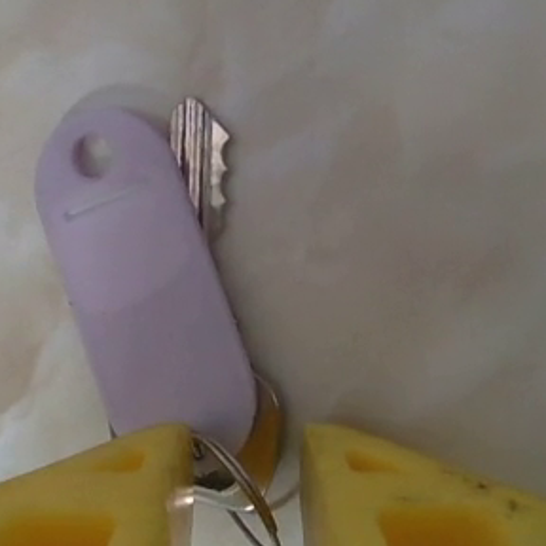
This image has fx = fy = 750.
the pale-purple key observed depth:
9.9 cm.
the pale-purple key long side:
4.5 cm.
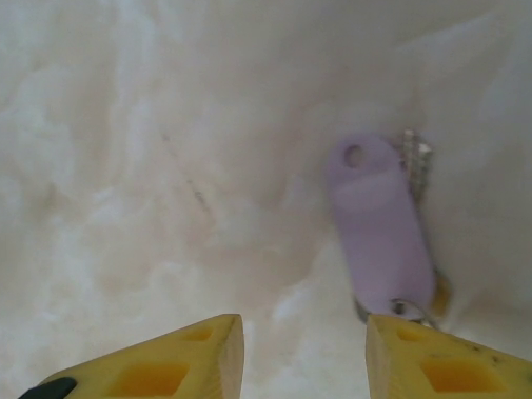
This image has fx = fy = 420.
the pale-purple key observed depth:
10.8 cm.
